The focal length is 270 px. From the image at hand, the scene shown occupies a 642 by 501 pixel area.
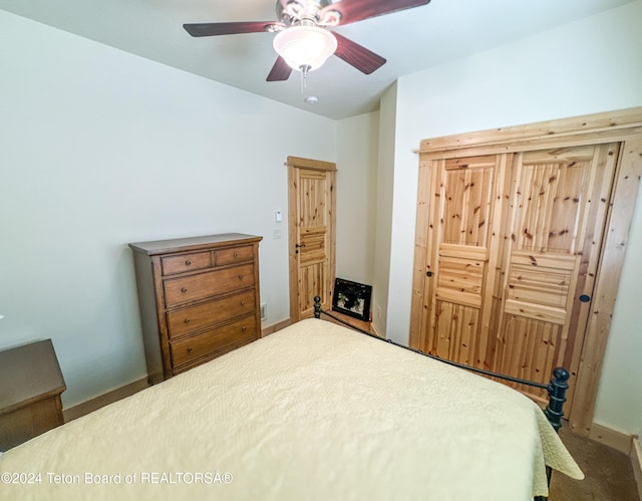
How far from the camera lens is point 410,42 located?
6.28ft

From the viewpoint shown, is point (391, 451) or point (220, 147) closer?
point (391, 451)

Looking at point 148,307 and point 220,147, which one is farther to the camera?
point 220,147

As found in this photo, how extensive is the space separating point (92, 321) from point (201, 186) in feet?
4.61

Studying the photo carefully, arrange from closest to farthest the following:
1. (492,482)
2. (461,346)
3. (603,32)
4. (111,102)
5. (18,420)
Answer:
(492,482)
(18,420)
(603,32)
(111,102)
(461,346)

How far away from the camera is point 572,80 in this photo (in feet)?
5.83

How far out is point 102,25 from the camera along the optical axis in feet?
5.69

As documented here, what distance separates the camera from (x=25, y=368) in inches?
62.3

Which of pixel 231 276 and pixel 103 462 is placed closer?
pixel 103 462

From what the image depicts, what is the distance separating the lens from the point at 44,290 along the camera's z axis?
1864 mm

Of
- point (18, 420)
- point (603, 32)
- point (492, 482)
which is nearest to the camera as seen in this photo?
point (492, 482)

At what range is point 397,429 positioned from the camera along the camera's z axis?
3.39ft

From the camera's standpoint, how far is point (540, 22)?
1.73 m

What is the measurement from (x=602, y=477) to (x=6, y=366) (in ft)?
12.0

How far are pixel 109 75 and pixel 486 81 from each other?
2844 millimetres

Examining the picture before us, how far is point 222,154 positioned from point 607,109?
9.71 feet

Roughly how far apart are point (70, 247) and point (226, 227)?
122 centimetres

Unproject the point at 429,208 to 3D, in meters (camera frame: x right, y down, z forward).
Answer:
(1.00, -0.39, 2.47)

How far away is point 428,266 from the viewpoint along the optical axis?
8.38 feet

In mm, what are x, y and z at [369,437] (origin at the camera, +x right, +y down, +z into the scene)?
(181, 694, 998)

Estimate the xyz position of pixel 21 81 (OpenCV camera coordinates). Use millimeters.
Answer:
(-1890, -1064, 1694)

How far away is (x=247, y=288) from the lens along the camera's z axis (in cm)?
245

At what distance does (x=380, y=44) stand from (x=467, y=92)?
0.82 metres
